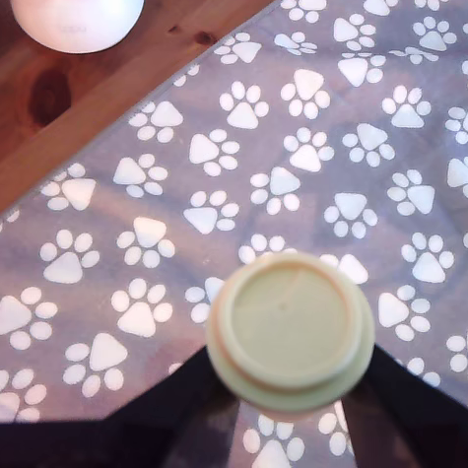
Prompt: Which 3D move takes the paw-print cloth at x=391, y=137 to the pale yellow coffee capsule at x=291, y=330, stated as camera left/right, up/down and forward/back distances? (in centimeters) No need to be exact. Count right and down and forward as positive.
Response: (-8, +8, -22)

Prompt: Is the pale yellow coffee capsule narrow enough to fit between fingers that open to 6 cm? True or false?
Response: True

